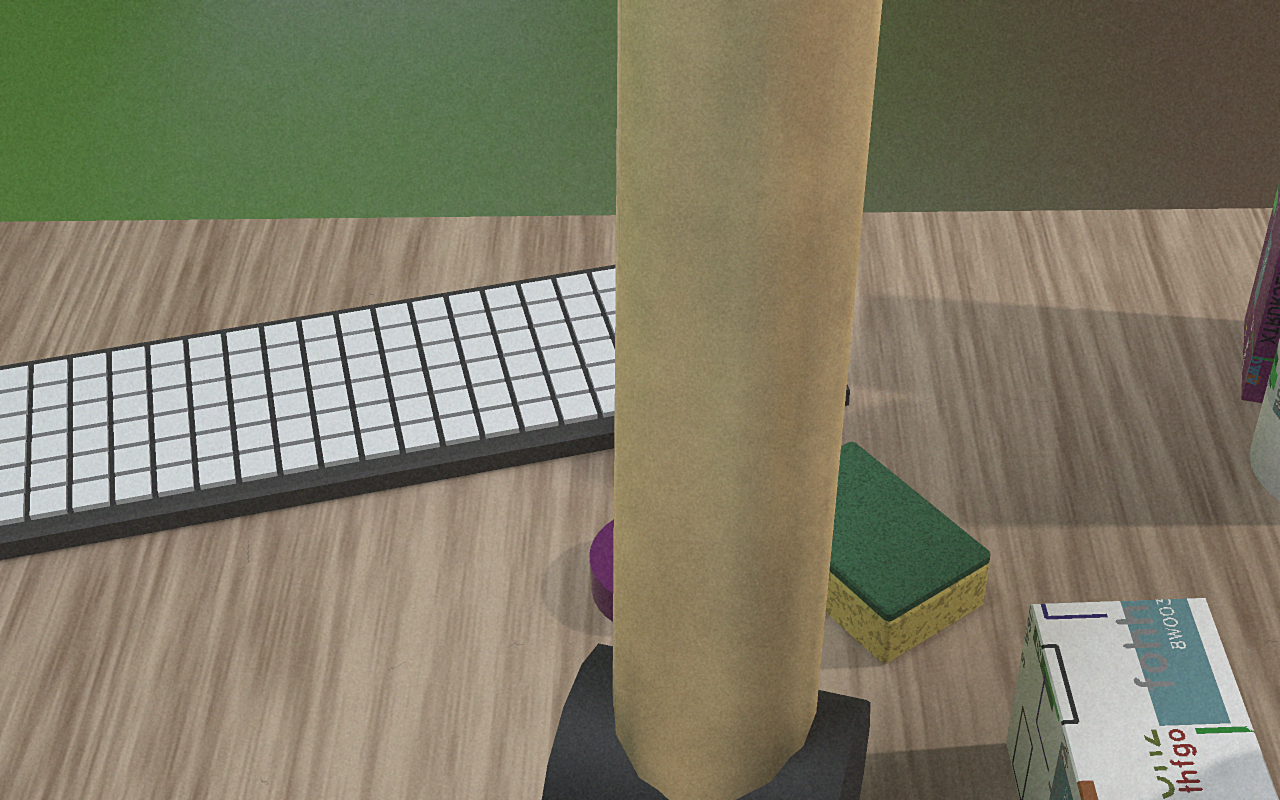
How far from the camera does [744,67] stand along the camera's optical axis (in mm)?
405

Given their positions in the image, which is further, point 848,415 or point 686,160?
point 848,415

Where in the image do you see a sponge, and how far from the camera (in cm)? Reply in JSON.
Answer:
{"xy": [897, 561], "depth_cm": 73.9}

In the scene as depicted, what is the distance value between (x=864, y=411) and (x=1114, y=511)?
12.9 cm

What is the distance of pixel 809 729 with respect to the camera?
546 mm

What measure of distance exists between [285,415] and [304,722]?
0.18m

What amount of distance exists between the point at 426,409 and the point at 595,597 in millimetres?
140

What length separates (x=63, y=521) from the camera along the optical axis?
0.80 m

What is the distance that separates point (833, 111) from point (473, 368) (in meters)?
0.47

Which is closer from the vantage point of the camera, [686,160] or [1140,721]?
[686,160]

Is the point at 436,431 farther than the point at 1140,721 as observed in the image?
Yes

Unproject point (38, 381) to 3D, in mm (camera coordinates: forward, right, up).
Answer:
(868, -296, 9)

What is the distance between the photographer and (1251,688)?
724mm

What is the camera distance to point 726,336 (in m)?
0.45

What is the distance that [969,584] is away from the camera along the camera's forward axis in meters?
0.74

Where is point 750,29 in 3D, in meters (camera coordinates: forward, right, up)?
(0.400, 0.025, 0.084)

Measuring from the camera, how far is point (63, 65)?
249.0 cm

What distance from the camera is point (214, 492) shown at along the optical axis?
0.81 meters
